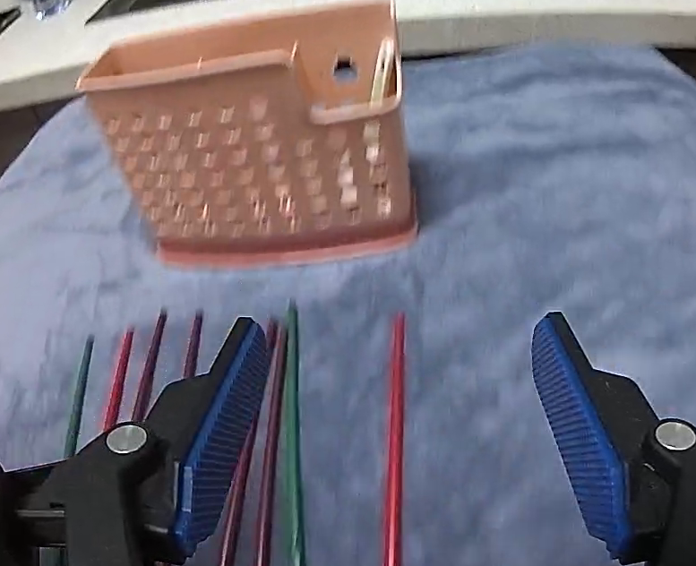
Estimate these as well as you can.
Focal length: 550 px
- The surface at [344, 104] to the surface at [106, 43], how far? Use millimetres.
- 380 mm
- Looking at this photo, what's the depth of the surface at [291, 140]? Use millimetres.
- 293 mm
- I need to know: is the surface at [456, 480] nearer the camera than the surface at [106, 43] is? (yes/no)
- yes
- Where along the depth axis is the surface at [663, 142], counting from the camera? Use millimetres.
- 371 mm
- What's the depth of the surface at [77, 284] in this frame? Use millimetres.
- 383 mm
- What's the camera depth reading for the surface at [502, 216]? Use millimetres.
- 348 mm
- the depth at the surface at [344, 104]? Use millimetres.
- 337 mm
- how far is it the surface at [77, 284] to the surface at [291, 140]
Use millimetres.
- 211 mm
